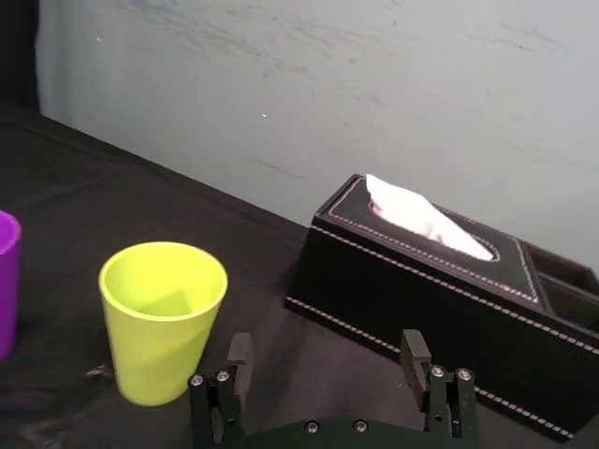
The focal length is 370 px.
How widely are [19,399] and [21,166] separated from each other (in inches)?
11.70

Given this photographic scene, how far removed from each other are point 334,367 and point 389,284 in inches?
3.01

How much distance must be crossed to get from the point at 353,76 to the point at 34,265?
0.520 meters

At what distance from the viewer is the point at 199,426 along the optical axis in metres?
0.138

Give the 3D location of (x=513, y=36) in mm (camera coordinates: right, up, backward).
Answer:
(296, 273, -514)

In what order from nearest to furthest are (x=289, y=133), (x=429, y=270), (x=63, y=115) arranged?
(x=429, y=270)
(x=289, y=133)
(x=63, y=115)

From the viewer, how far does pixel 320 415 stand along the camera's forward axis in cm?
24.4

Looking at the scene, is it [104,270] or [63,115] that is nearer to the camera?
[104,270]

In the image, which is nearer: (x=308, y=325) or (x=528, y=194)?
(x=308, y=325)

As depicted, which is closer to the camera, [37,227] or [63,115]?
[37,227]

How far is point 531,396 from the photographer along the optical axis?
10.53 inches

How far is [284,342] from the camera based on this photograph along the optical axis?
28.9 cm

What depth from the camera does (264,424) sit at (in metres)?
0.229

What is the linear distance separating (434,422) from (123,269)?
0.172 metres

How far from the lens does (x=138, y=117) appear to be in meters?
0.795

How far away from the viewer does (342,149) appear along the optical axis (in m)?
0.664

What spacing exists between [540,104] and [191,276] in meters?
0.558

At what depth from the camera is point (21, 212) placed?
1.098ft

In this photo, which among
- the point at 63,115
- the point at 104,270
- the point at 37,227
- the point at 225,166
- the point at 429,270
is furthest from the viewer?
the point at 63,115

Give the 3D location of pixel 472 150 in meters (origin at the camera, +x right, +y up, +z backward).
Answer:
(0.271, 0.129, -0.588)

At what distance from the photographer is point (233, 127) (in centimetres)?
72.4

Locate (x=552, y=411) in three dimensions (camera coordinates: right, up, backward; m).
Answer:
(0.182, -0.132, -0.266)

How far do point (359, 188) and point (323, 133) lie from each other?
13.69 inches
